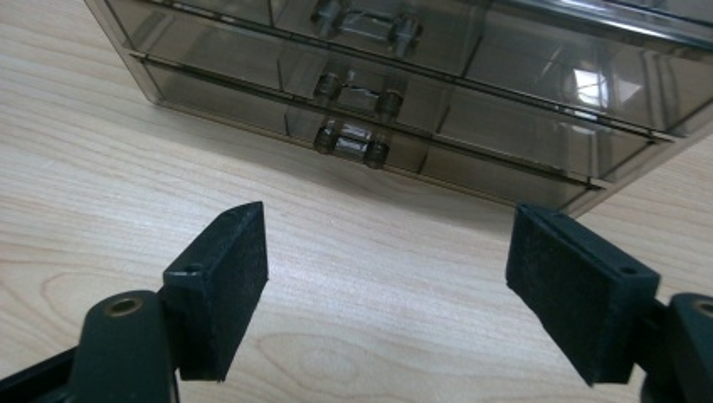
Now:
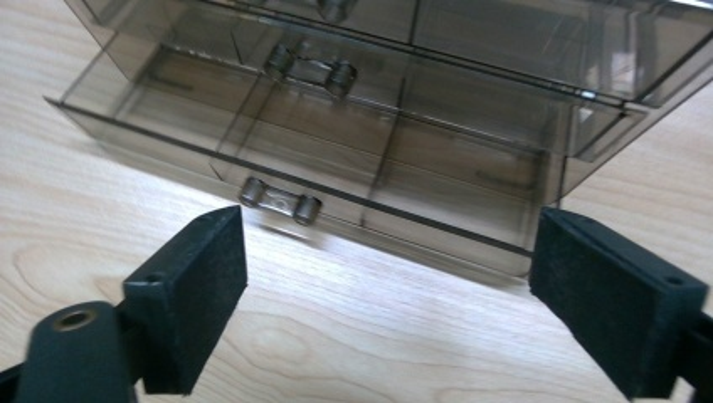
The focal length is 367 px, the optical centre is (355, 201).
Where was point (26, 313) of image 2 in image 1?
[57, 344]
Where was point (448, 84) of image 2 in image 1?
[491, 113]
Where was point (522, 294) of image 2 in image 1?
hidden
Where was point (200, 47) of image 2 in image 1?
[240, 71]
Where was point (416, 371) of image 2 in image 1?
[461, 384]
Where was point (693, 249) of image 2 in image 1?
[693, 257]
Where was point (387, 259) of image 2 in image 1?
[424, 276]
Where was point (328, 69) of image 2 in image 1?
[375, 97]
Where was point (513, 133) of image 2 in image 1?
[545, 156]
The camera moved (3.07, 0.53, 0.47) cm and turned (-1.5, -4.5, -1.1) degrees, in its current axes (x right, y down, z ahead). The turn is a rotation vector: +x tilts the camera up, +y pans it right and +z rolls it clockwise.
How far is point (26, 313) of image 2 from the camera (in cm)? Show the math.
Match in image 1: (57, 344)
Lens distortion: small
With the camera's turn undone = (57, 344) rotated by (1.5, 4.5, 1.1) degrees = (102, 320)
Disparity in x = 102 - 26 = 76 px
Pixels from centre = 102 - 355 = -253 px
Depth = (focal length × move right - pixels from centre × move ahead) / disparity = (367 × 3.07 - (-253) × 0.47) / 76 = (1126.69 - (-118.91)) / 76 = 1245.6 / 76 = 16.4 cm
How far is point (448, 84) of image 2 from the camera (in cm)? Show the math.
Match in image 1: (491, 113)
Lens distortion: small
With the camera's turn undone = (491, 113) rotated by (1.5, 4.5, 1.1) degrees = (528, 103)
Disparity in x = 528 - 448 = 80 px
Pixels from centre = 528 - 355 = 173 px
Depth = (focal length × move right - pixels from centre × move ahead) / disparity = (367 × 3.07 - 173 × 0.47) / 80 = (1126.69 - 81.31) / 80 = 1045.38 / 80 = 13.1 cm
